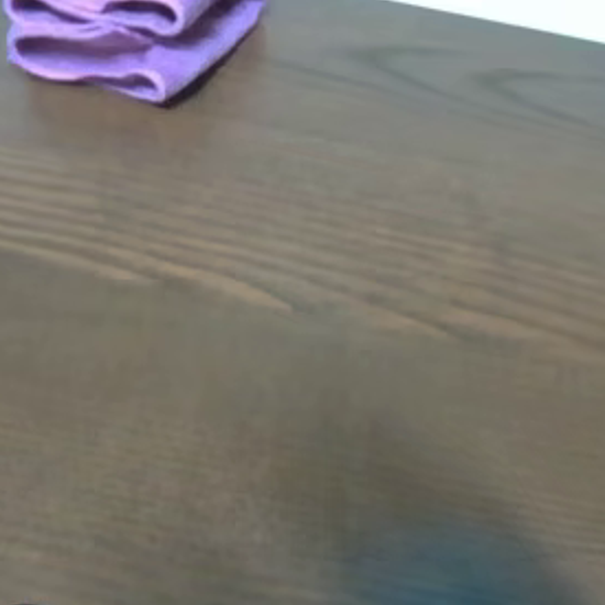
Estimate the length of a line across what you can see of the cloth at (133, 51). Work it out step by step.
Actual size: about 12.5 cm
Edge pixels: (7, 51), (232, 51)
Size in the image = 232 - 7 = 225 px
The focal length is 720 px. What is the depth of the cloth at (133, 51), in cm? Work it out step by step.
Depth = focal length * actual size / size in the image = 720 * 12.5 / 225 = 40.0 cm
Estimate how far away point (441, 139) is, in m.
0.43
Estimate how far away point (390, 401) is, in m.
0.29
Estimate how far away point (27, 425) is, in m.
0.26
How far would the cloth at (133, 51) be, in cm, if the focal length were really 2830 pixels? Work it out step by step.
Depth = focal length * actual size / size in the image = 2830 * 12.5 / 225 = 157.2 cm
